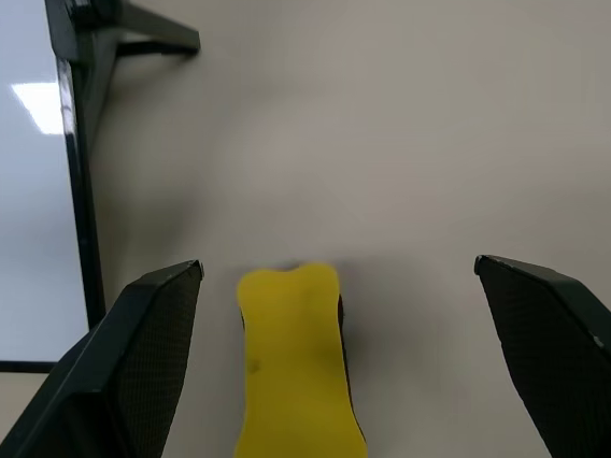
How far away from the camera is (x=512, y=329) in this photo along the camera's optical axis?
8.7 centimetres

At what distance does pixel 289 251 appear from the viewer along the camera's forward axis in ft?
0.553

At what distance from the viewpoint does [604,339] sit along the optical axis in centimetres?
6.5

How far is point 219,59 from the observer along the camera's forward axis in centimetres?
18.1

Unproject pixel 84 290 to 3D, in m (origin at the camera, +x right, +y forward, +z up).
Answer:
(-0.072, 0.136, -0.020)

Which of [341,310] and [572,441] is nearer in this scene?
[572,441]

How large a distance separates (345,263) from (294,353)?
4.2 centimetres

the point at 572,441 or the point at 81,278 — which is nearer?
the point at 572,441

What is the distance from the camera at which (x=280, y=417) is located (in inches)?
5.22

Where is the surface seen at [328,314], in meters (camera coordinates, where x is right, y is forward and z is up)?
(0.008, 0.145, -0.029)

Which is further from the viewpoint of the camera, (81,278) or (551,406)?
(81,278)

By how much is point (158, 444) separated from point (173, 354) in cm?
1.6

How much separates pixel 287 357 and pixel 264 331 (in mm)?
12

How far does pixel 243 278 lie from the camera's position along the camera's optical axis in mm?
150

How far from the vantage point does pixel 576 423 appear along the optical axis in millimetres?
68

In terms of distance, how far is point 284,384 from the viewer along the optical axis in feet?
0.447

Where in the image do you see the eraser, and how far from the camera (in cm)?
(297, 372), 13.8 cm

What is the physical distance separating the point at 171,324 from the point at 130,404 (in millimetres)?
20
